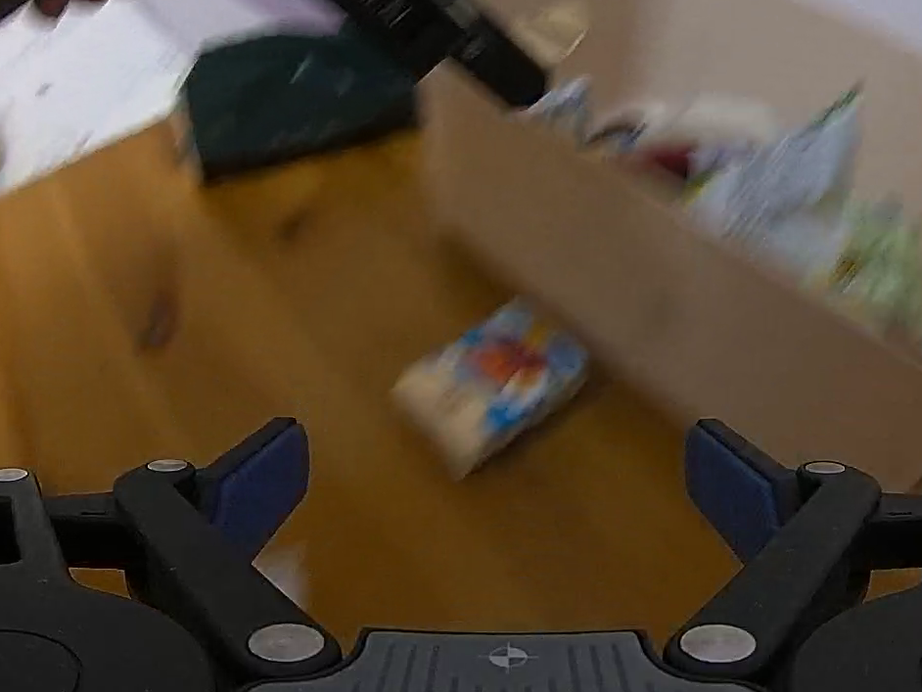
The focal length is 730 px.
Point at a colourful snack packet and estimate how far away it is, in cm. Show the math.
Location: (493, 373)
Edges: (422, 433), (565, 331)
Apparent span = sqrt((565 - 422)^2 + (433 - 331)^2) = 176 px
True span ≈ 7.4 cm
Depth = focal length * true span / apparent span = 730 * 7.4 / 176 = 30.7 cm
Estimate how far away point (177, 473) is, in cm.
8.9
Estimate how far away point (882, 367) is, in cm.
20.6
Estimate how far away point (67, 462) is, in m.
0.268
